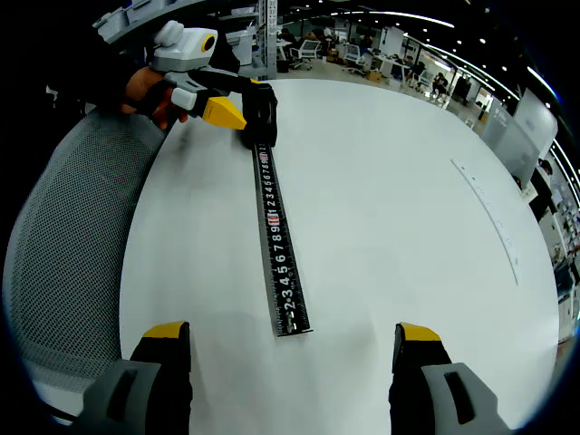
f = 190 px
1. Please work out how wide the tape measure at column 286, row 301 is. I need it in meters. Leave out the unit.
0.028
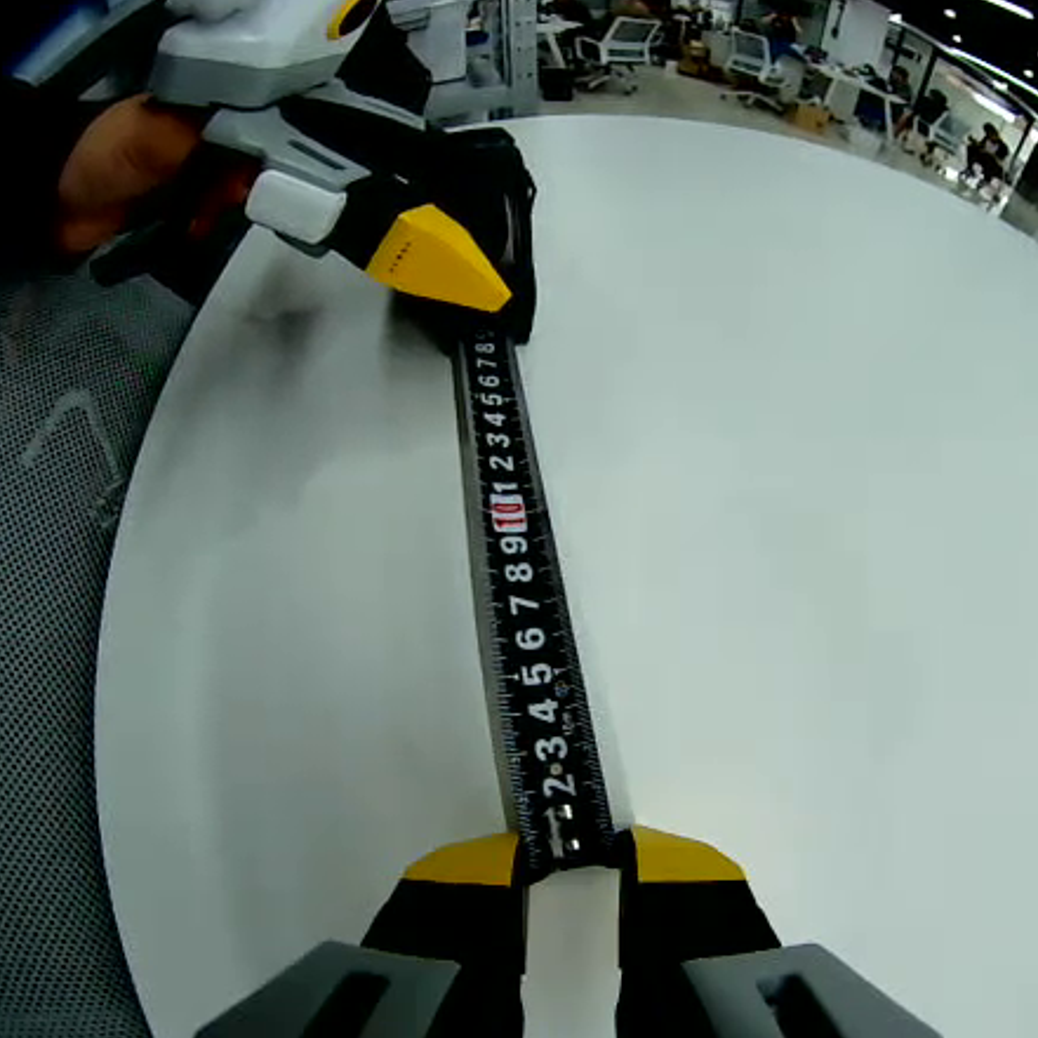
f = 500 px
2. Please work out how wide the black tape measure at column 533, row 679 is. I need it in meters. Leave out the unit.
0.023
